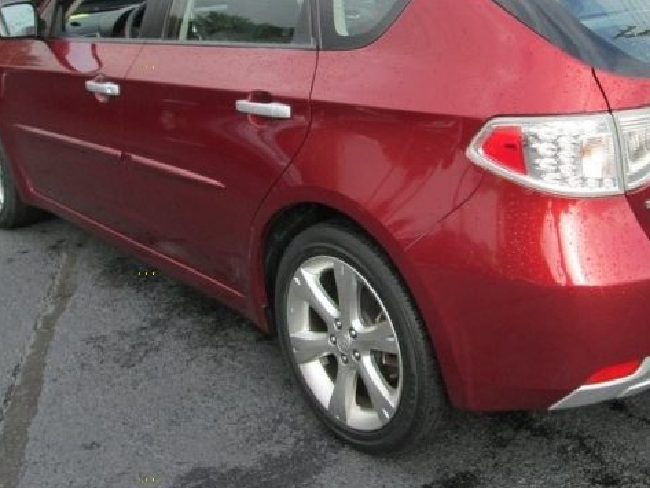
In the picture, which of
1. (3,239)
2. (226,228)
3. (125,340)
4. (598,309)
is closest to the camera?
(598,309)

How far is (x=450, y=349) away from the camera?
251cm

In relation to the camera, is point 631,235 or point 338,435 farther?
point 338,435

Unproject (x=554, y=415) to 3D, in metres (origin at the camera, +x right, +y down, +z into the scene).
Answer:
(0.76, 0.57, 3.12)

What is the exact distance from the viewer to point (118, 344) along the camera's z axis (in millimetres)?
3803

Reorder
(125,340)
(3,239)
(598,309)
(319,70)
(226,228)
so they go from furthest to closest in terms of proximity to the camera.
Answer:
(3,239), (125,340), (226,228), (319,70), (598,309)

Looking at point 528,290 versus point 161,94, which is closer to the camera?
point 528,290

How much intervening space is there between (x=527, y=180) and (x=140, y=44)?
72.0 inches

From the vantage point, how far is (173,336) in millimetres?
3842

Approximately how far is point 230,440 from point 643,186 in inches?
60.9

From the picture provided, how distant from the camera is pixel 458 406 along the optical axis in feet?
8.56

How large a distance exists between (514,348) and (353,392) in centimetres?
71

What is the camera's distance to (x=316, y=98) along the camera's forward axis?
271 cm

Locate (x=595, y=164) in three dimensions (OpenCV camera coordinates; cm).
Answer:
(65, -19, 225)

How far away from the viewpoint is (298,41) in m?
2.88

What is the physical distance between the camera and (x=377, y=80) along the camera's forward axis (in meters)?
2.56

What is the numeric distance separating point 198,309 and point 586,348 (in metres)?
2.11

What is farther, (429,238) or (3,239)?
(3,239)

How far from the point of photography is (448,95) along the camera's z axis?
238 centimetres

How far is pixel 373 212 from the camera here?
255 cm

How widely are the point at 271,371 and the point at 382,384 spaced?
802 millimetres

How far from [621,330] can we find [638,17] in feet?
2.85

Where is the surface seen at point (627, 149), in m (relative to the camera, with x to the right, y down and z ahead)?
(0.74, -0.23, 2.27)
